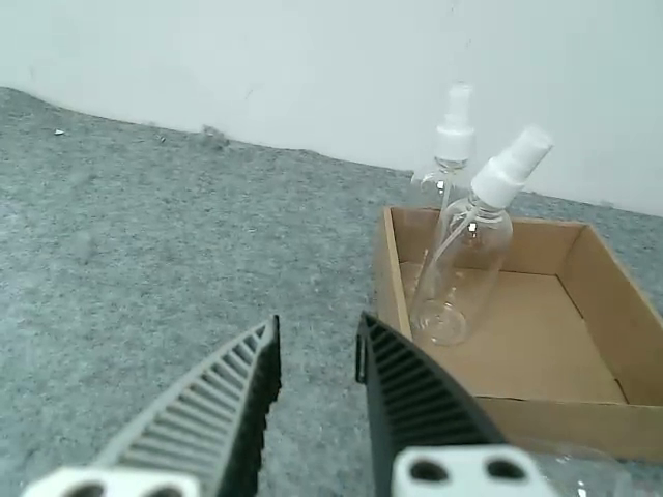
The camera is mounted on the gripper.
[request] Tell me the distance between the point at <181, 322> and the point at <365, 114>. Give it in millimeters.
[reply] 266 mm
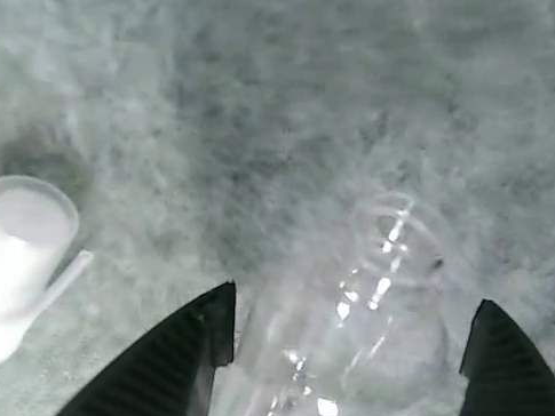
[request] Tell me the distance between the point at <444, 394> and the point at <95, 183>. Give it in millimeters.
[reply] 119 mm
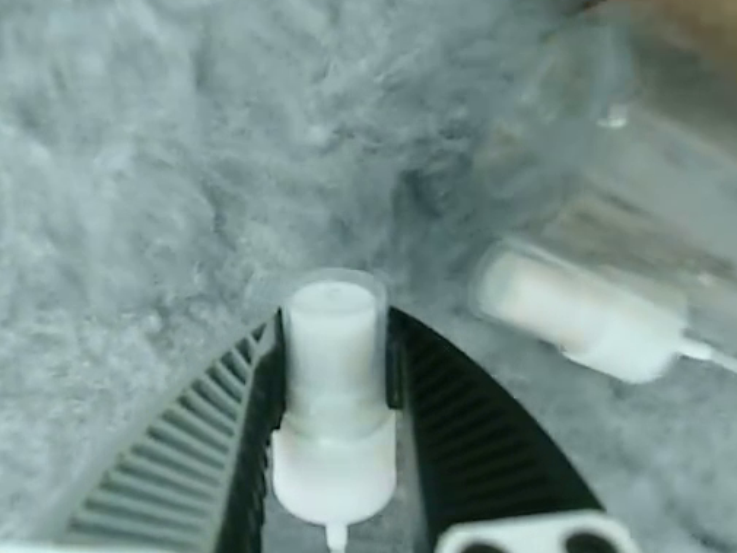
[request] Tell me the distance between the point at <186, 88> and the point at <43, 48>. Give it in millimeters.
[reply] 27 mm
